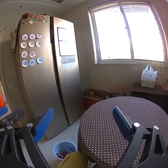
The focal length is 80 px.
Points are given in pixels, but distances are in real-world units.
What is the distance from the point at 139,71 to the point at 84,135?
1.240 m

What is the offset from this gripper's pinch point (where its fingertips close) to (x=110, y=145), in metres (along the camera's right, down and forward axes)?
(0.107, 0.199, 0.102)

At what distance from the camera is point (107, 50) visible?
55.29 inches

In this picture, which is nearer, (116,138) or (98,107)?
(116,138)

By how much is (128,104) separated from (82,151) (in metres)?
0.446

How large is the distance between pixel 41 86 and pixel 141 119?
942 mm

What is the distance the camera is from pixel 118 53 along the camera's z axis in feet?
4.247

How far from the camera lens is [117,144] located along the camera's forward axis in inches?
8.95

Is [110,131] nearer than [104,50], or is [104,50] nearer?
[110,131]

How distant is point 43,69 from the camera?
797 millimetres

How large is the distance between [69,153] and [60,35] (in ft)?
4.821

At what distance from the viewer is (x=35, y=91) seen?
0.747 m

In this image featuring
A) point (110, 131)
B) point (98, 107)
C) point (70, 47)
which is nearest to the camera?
point (110, 131)

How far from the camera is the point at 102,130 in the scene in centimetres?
31.8

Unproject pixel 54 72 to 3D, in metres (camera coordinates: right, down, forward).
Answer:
(-0.362, -0.141, 0.917)

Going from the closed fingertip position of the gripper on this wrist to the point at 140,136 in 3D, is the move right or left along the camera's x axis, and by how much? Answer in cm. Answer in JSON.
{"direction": "right", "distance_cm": 5.7}

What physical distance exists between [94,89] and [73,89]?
1.975ft

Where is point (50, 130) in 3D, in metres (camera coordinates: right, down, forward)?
(-0.468, 0.661, 0.914)

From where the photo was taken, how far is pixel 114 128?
12.26 inches

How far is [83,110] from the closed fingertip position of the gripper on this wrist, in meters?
1.447

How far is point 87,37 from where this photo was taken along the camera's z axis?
1406 millimetres

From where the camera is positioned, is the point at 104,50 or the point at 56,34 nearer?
the point at 56,34

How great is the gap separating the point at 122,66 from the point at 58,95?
108.9cm

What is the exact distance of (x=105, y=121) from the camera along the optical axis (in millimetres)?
376

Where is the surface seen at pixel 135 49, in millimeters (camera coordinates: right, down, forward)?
(884, -601, 1057)

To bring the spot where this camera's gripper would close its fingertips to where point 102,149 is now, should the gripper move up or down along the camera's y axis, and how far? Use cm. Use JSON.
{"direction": "down", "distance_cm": 20.4}

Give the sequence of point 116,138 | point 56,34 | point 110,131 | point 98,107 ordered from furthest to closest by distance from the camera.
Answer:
point 56,34 → point 98,107 → point 110,131 → point 116,138
